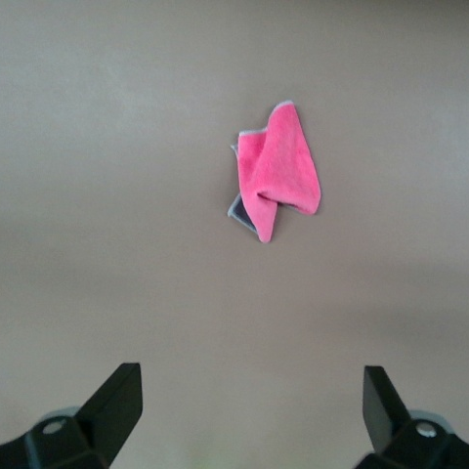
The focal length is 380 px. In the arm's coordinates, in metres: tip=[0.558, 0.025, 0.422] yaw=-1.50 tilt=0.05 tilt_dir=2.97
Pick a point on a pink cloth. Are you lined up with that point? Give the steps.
Pink cloth: at (275, 163)
Where the gripper would land: (274, 230)
Offset right in the picture ≈ 0.003 m
Offset up in the picture ≈ 0.100 m
Picture right, in the arm's axes = (cos(yaw), sin(yaw)) = (cos(-1.50), sin(-1.50)) = (0.071, -0.997)
Picture up, in the arm's axes = (-sin(yaw), cos(yaw)) = (0.997, 0.071)
Move = offset right · picture right + offset up · picture up = 0.003 · (0.071, -0.997) + 0.100 · (0.997, 0.071) = (0.100, 0.004) m
Goal = tip + move = (0.558, 0.025) + (0.100, 0.004) = (0.658, 0.029) m
Length of the move = √(0.100² + 0.004²) = 0.100 m
Lined up (within 0.02 m)? 0.100 ≥ 0.02, so no
